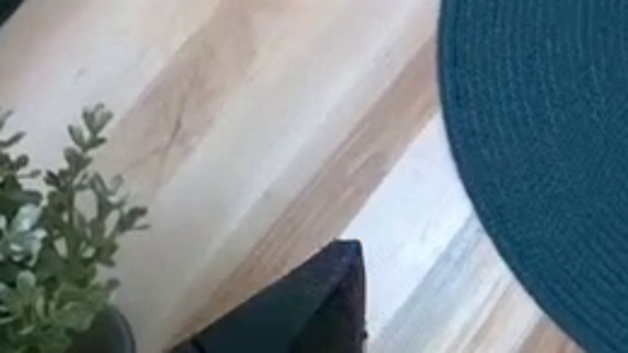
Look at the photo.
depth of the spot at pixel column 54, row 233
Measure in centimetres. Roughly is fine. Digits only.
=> 27
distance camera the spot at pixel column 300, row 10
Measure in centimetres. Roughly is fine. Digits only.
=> 41
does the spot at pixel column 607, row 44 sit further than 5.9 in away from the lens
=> Yes
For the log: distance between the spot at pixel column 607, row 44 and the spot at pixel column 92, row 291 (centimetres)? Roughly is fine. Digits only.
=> 25
